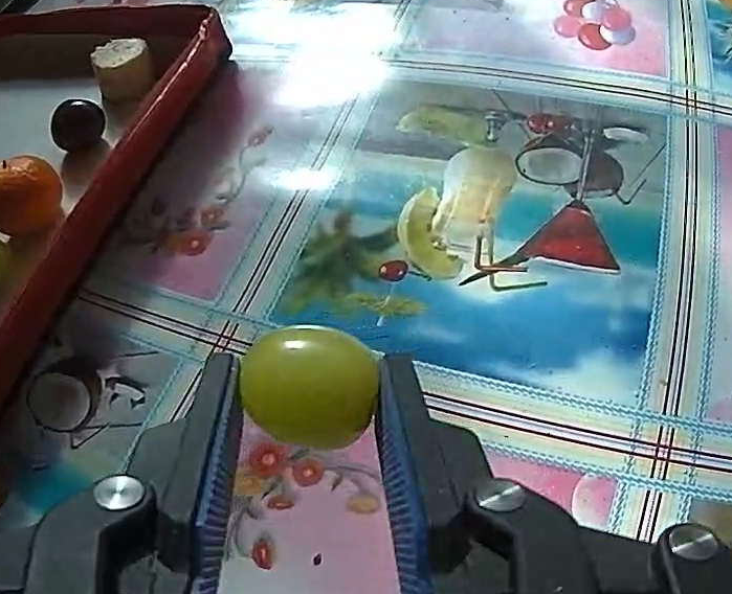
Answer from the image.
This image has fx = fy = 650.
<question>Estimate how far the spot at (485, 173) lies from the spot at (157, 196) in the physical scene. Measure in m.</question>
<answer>~0.13 metres.</answer>
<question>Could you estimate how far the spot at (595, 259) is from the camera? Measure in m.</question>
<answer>~0.20 metres.</answer>
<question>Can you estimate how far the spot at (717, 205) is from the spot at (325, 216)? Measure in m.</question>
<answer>~0.14 metres.</answer>
